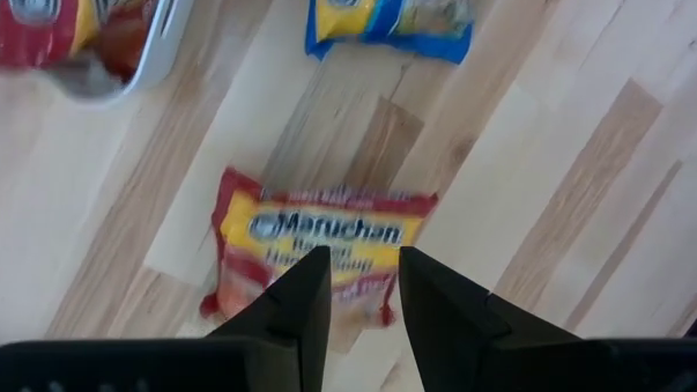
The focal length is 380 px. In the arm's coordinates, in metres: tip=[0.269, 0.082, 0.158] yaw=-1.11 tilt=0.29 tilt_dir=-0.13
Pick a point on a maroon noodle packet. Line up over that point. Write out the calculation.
Maroon noodle packet: at (301, 228)
Where the gripper would land: (317, 210)
Error right in the image ≈ -0.009 m
Error up in the image ≈ -0.011 m
Image right, in the arm's axes = (cos(yaw), sin(yaw)) = (cos(-1.11), sin(-1.11)) = (0.445, -0.896)
Image up, in the arm's axes = (-sin(yaw), cos(yaw)) = (0.896, 0.445)
Move = error right × image right + error up × image up = -0.009 × (0.445, -0.896) + (-0.011) × (0.896, 0.445) = (-0.014, 0.003) m
New position = tip + move = (0.269, 0.082) + (-0.014, 0.003) = (0.255, 0.085) m
Length of the move = √((-0.014)² + 0.003²) = 0.014 m
Lined up before moving (within 0.02 m)? 0.014 < 0.02, so yes
